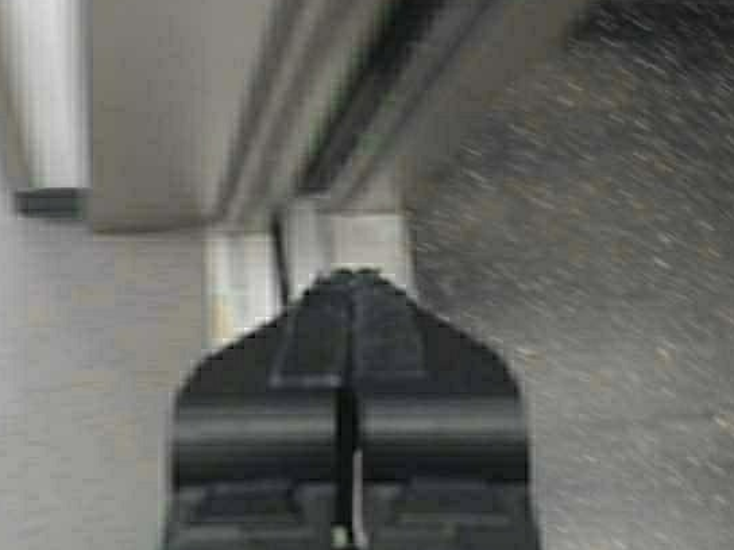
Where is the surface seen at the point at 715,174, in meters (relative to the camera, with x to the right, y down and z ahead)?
(0.387, -0.112, 0.947)

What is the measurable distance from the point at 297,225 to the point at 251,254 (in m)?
0.05

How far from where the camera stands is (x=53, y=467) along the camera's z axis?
67.6 cm

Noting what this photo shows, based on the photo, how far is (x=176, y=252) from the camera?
2.412ft

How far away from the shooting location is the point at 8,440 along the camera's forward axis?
0.67 meters

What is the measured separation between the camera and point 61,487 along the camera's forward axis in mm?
673

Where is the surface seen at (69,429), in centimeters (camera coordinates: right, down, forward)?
(-23.2, 12.1, 68.5)

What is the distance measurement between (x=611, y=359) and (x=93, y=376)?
471 millimetres

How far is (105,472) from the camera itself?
0.68 metres

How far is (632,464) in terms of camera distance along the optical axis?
0.81 meters

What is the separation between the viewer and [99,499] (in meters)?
0.68

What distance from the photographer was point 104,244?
0.72 meters

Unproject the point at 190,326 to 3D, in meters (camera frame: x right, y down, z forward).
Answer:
(-0.144, 0.042, 0.715)

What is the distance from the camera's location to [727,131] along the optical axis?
0.95m
